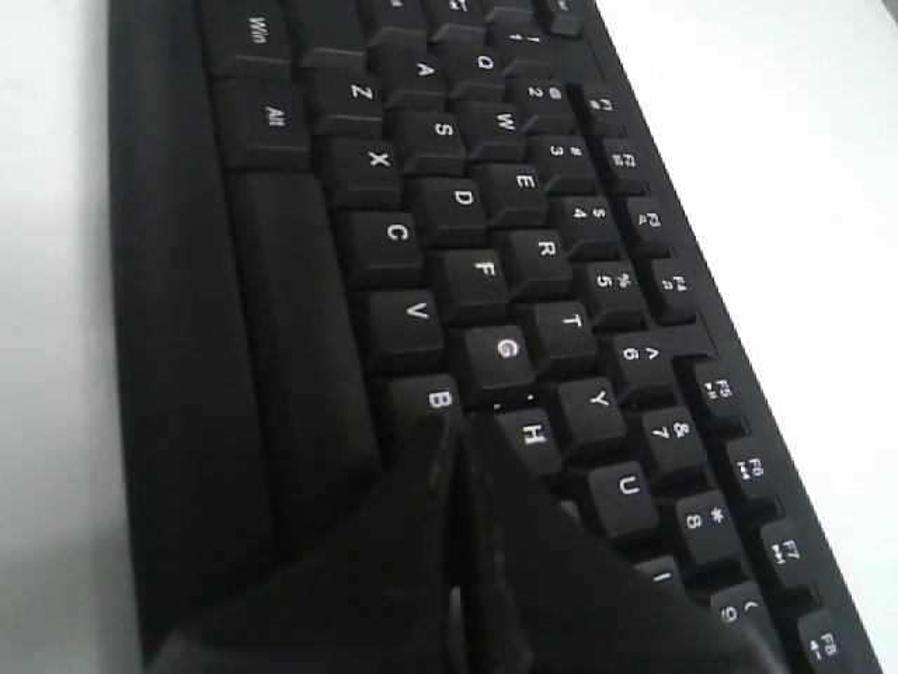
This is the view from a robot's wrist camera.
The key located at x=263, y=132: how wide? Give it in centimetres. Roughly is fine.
2
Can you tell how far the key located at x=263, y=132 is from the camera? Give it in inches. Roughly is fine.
6
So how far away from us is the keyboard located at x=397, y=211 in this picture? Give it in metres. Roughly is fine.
0.15
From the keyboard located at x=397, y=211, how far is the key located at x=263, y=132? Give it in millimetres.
33
